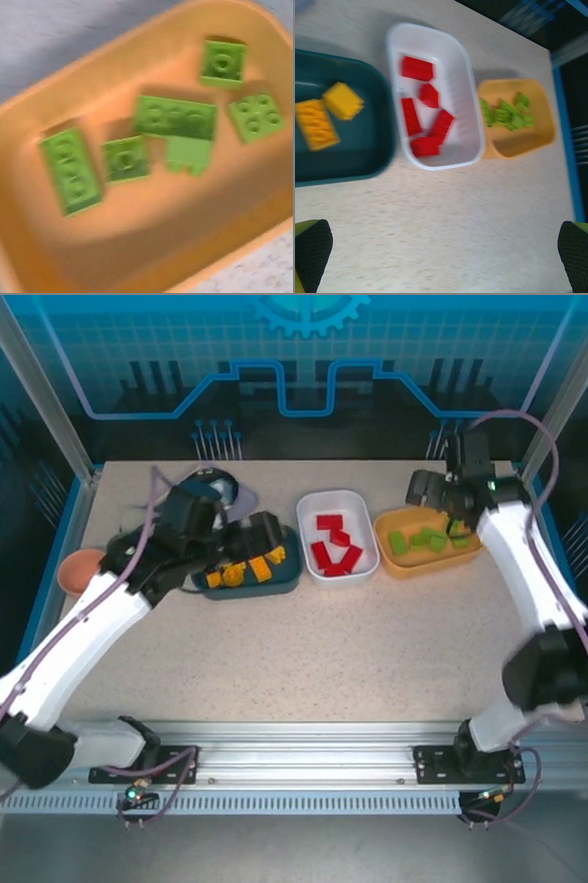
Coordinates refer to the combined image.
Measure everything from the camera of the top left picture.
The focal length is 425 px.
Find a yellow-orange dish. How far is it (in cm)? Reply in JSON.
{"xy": [116, 269], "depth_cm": 31.7}
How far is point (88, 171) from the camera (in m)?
0.332
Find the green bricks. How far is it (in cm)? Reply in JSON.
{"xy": [175, 118], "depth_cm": 33.2}
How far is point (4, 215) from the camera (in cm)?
30.9
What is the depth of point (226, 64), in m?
0.335
